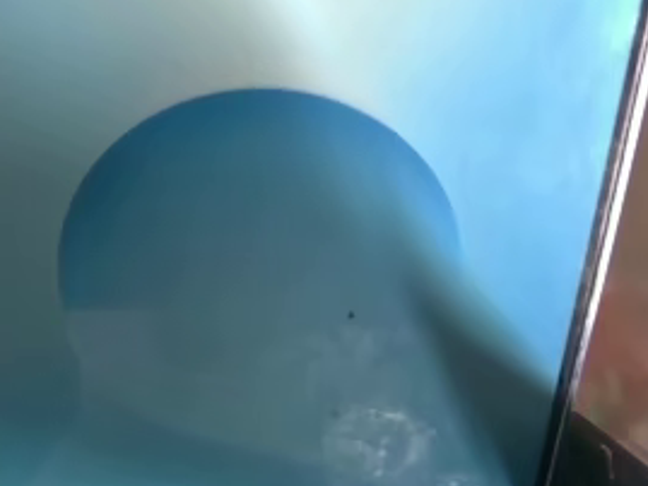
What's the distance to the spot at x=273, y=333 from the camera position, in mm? 83 millimetres or so.
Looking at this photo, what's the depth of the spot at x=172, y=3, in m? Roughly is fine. 0.07 metres or so.
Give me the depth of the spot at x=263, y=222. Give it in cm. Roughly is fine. It's about 8 centimetres away.
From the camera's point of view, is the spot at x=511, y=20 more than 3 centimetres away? Yes
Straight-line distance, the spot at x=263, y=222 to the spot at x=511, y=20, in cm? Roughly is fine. Somewhere around 3 centimetres.
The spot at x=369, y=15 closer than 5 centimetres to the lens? No
